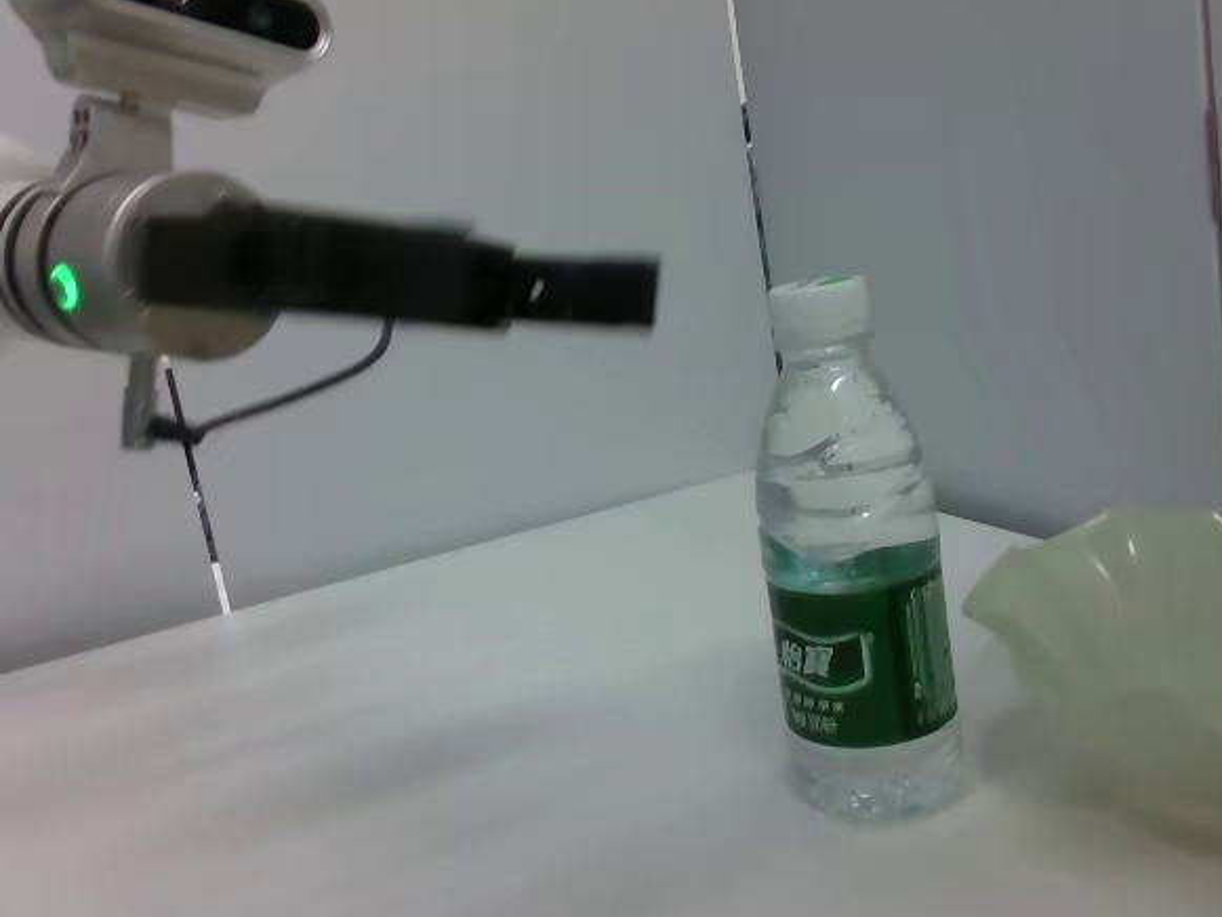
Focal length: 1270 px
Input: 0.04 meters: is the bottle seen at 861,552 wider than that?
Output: yes
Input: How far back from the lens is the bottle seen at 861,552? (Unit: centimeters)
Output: about 40 centimeters
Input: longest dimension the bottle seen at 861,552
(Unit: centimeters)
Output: about 18 centimeters
